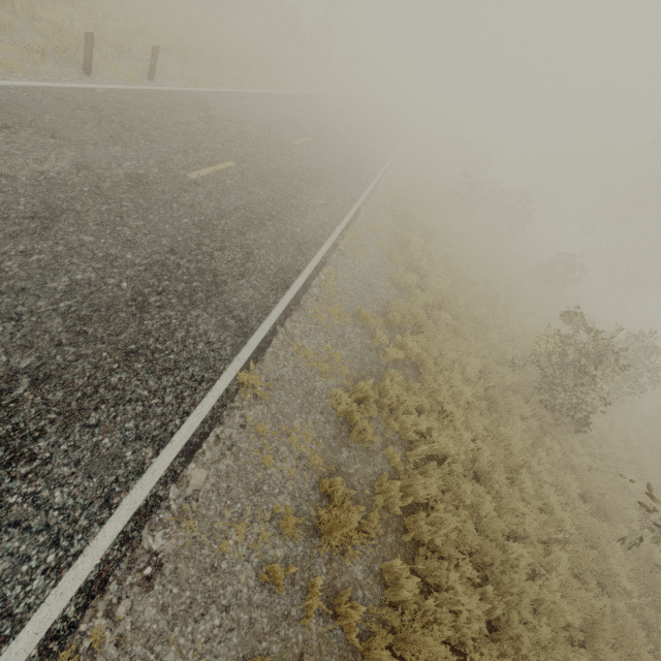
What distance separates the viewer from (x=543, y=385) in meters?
11.2

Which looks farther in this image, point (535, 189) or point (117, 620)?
point (535, 189)

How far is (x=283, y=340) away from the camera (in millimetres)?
6613

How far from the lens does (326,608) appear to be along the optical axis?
386 cm

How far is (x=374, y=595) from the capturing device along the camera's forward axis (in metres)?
4.53

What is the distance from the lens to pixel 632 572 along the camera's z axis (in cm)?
709

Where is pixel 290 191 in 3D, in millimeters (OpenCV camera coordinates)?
(-1286, -4492, 10688)

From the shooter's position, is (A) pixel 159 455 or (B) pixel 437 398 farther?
(B) pixel 437 398

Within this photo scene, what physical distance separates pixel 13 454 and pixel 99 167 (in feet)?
18.7

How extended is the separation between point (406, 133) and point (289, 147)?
98.8ft

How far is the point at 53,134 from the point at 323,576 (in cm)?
912

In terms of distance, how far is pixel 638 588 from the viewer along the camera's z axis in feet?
24.2

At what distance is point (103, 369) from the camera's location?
425cm

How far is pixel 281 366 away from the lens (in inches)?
243

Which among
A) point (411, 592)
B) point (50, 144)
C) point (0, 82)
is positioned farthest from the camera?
point (0, 82)

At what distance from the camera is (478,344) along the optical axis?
11.3m

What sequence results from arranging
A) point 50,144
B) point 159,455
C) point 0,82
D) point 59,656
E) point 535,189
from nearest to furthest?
point 59,656
point 159,455
point 50,144
point 0,82
point 535,189

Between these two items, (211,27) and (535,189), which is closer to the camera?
(211,27)

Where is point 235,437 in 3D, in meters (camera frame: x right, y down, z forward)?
(-1.38, 1.57, 4.84)

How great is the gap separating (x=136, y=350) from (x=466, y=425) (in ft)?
23.4
